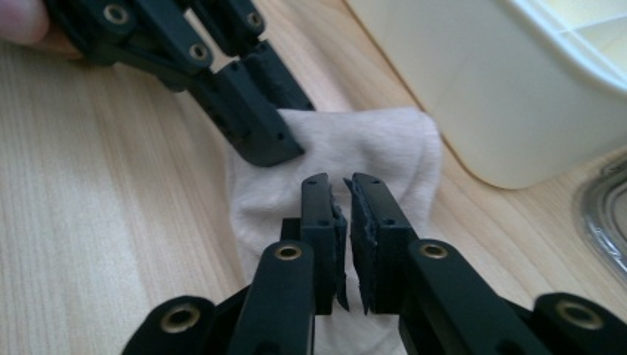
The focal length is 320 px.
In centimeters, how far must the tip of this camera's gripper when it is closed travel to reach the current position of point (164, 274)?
7.8

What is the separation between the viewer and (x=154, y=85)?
0.176 meters

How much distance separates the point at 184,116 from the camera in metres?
0.168

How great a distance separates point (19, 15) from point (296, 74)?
131 mm

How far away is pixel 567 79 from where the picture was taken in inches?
4.15

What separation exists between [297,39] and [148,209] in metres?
0.137

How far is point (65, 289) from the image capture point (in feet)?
0.405

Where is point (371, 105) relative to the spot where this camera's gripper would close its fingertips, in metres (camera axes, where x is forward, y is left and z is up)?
(0.074, -0.025, 0.048)

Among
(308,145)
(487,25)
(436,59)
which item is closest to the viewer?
(308,145)

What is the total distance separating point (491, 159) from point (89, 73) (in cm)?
21.5

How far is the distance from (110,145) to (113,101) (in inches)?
1.12

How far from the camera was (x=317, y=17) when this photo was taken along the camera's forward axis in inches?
8.64

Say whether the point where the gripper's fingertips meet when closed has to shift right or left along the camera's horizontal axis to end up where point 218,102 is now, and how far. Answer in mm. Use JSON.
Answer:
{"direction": "left", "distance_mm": 41}

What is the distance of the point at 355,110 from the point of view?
18.3cm

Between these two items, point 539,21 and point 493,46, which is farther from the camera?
point 493,46

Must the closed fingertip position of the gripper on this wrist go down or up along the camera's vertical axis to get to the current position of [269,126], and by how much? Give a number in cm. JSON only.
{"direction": "up", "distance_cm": 2.4}

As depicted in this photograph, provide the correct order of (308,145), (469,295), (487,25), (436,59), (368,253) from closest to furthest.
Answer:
(469,295), (368,253), (308,145), (487,25), (436,59)

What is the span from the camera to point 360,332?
0.104 m

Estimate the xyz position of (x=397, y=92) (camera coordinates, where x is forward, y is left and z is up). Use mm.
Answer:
(193, -51, 51)

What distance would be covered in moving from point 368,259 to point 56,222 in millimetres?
135

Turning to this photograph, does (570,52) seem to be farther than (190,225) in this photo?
No

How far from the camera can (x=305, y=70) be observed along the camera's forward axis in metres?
0.194

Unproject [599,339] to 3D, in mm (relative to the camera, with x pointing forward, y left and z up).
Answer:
(48, -43, -24)

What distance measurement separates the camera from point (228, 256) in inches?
5.36

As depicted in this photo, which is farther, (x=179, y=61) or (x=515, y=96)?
(x=515, y=96)

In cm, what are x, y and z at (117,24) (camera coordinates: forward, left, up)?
(8.4, 5.1, 4.0)

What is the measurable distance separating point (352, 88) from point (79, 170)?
0.484 ft
